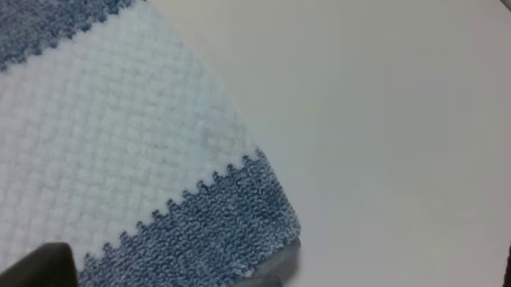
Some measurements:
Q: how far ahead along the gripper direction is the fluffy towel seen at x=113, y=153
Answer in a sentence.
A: Along the gripper's pointing direction, the fluffy towel seen at x=113, y=153 lies ahead of the fingertips by 0.137 meters.
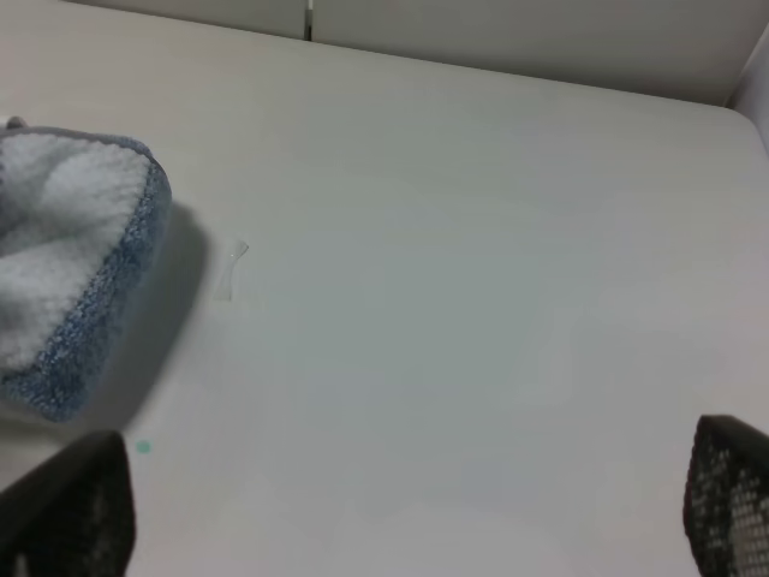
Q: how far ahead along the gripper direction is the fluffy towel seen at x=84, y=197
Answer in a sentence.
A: Along the gripper's pointing direction, the fluffy towel seen at x=84, y=197 lies ahead of the fingertips by 0.301 meters.
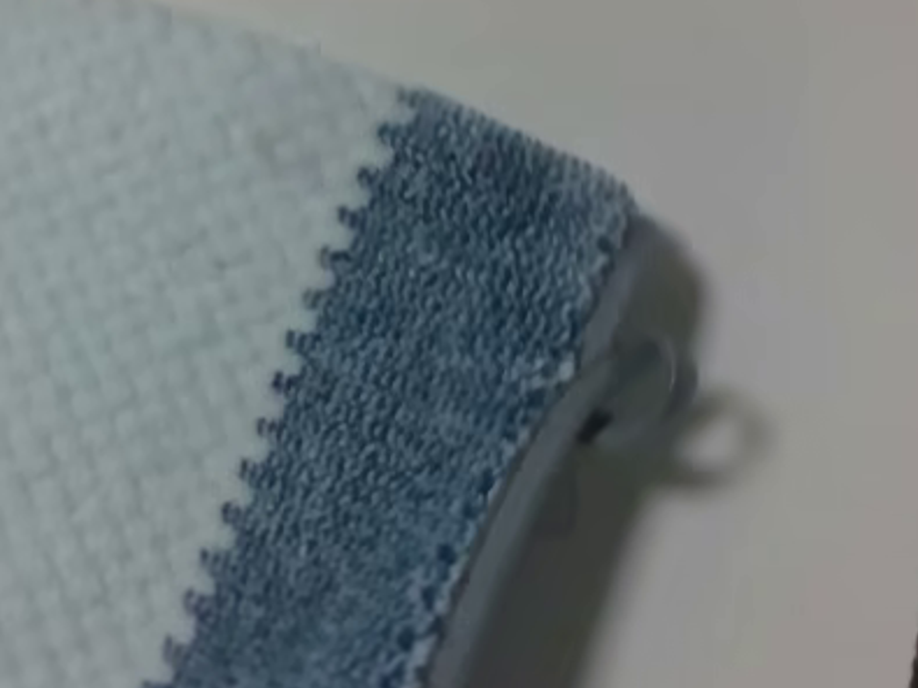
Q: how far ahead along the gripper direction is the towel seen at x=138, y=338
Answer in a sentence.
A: Along the gripper's pointing direction, the towel seen at x=138, y=338 lies ahead of the fingertips by 0.138 meters.
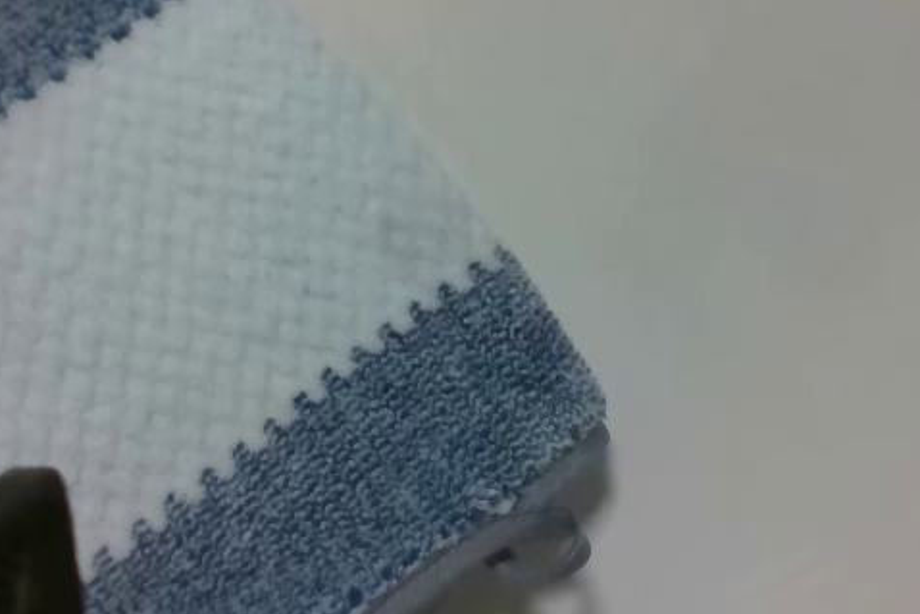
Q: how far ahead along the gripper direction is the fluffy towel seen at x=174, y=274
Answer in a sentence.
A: Along the gripper's pointing direction, the fluffy towel seen at x=174, y=274 lies ahead of the fingertips by 0.138 meters.
